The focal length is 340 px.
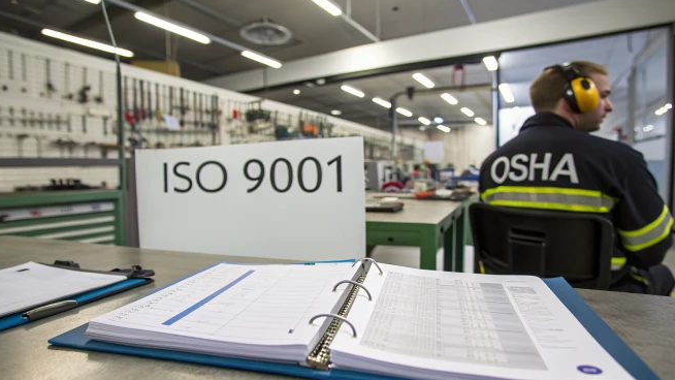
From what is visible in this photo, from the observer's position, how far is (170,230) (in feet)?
3.95

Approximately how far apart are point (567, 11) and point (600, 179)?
4.00 meters

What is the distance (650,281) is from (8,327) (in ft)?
5.28

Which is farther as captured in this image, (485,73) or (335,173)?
(485,73)

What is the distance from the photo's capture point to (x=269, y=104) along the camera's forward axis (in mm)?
5702

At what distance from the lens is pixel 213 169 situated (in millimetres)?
1150

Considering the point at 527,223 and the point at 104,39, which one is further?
the point at 104,39

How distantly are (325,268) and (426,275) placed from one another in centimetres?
17

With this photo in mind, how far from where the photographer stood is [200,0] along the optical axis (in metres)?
4.82

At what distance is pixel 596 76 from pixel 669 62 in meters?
3.32

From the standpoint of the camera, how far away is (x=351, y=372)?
321 millimetres

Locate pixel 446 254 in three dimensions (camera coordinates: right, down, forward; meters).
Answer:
(0.73, 0.43, 2.24)

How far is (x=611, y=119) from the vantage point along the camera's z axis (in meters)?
9.29

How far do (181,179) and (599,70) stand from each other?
5.68 feet

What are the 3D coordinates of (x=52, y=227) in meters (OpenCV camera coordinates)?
(-1.71, 0.23, 2.15)

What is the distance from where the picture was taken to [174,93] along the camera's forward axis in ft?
14.6

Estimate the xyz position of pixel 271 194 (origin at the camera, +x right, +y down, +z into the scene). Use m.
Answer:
(-0.20, 0.02, 1.09)

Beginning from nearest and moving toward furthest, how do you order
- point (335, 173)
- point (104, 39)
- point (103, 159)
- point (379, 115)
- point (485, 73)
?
1. point (335, 173)
2. point (103, 159)
3. point (104, 39)
4. point (485, 73)
5. point (379, 115)

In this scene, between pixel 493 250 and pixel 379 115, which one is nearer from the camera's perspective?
pixel 493 250

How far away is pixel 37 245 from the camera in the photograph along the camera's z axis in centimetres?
104

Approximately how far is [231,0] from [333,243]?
4.86m

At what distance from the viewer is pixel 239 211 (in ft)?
3.67

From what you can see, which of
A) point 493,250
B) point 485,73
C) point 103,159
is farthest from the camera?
point 485,73
